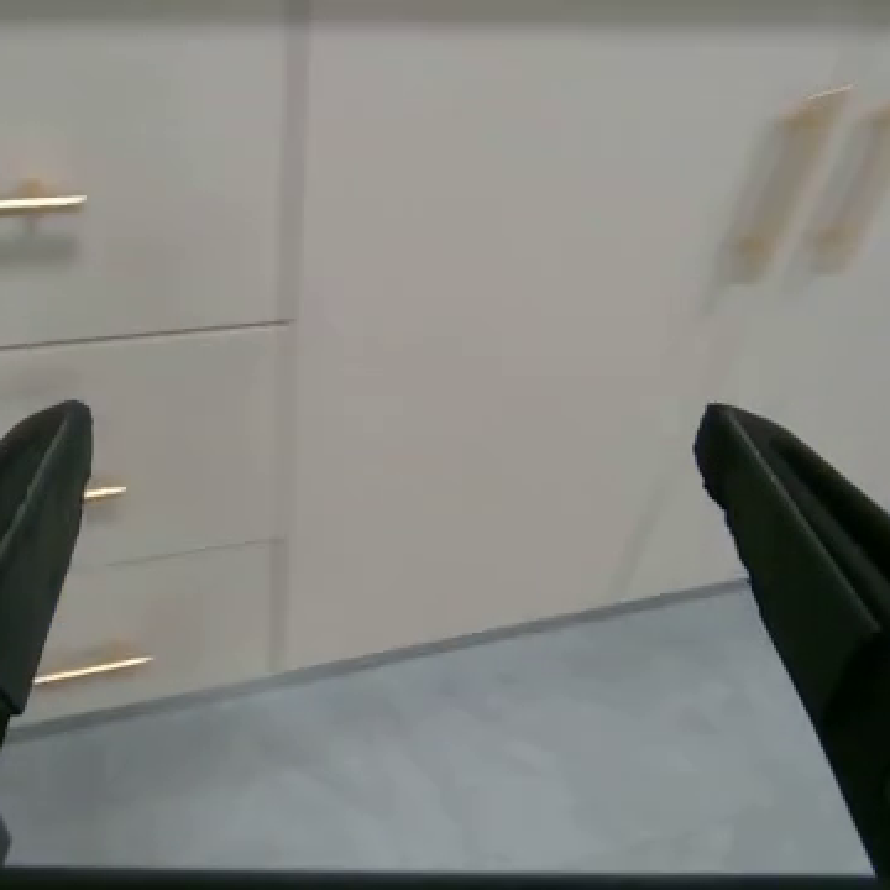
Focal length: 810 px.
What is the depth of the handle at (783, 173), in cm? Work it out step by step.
True span ≈ 14.5 cm
Edge pixels: (737, 270), (822, 92)
Apparent span = √((822 - 737)² + (270 - 92)²) = 197 px
Distance from the camera = focal length · true span / apparent span = 810 · 14.5 / 197 = 59.6 cm
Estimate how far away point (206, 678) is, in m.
0.84
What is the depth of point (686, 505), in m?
0.90
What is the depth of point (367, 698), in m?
0.98
